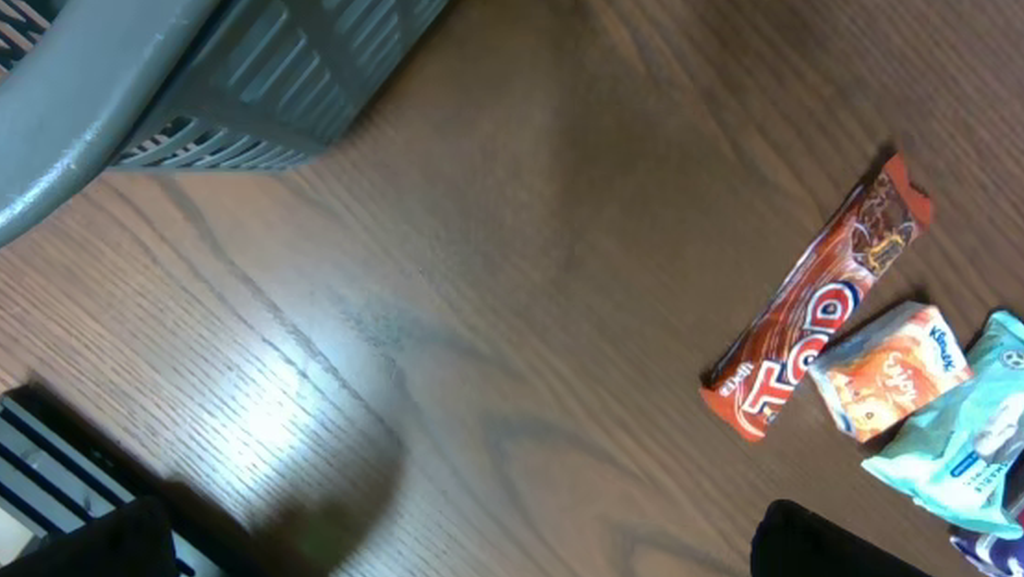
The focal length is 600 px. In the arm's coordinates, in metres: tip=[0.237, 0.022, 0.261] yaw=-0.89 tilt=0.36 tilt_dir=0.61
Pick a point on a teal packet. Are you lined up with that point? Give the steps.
Teal packet: at (947, 459)
Going straight down, the gripper lands at: (447, 332)
Error right in the picture ~ 0.283 m
Error up in the picture ~ -0.065 m
Picture right, in the arm's axes = (cos(yaw), sin(yaw)) = (cos(-0.89), sin(-0.89)) = (0.629, -0.777)
Picture up, in the arm's axes = (-sin(yaw), cos(yaw)) = (0.777, 0.629)
Move = error right * picture right + error up * picture up = 0.283 * (0.629, -0.777) + (-0.065) * (0.777, 0.629) = (0.128, -0.261) m
Target = tip + move = (0.237, 0.022) + (0.128, -0.261) = (0.365, -0.239) m
Length of the move = sqrt(0.128**2 + (-0.261)**2) = 0.291 m
Lined up (within 0.02 m)? 0.291 >= 0.02, so no
